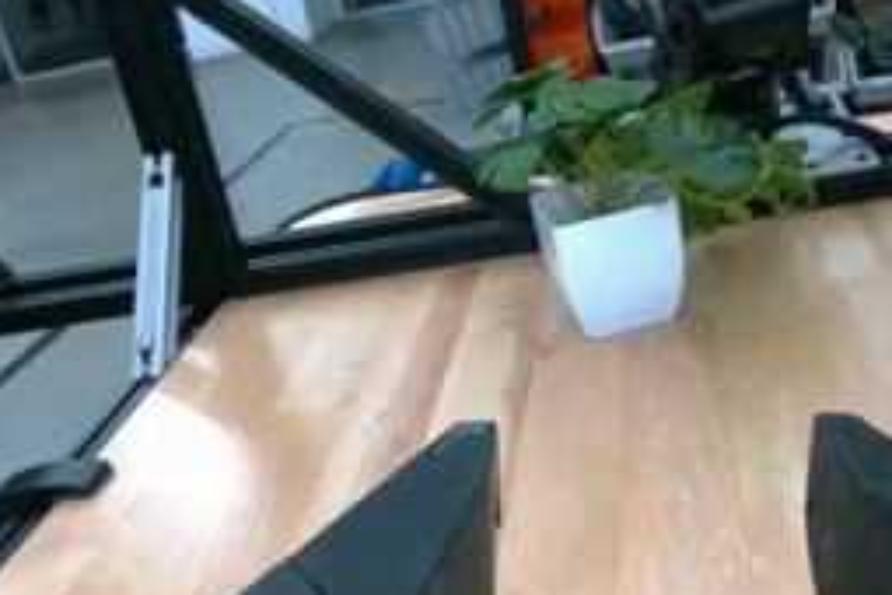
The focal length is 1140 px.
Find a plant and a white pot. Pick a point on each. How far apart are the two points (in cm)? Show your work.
Plant: at (617, 141), depth ~ 55.9 cm
White pot: at (617, 250), depth ~ 55.8 cm
Gap across the image ~ 5.3 cm
Depth gap = 55.9 - 55.8 = 0.1 cm
Straight-line distance = sqrt(gap across the image**2 + depth gap**2) = sqrt(5.3**2 + 0.1**2) = 5.3 cm
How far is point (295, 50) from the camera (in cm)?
69.6
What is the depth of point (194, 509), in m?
0.497
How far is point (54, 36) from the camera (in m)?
4.470
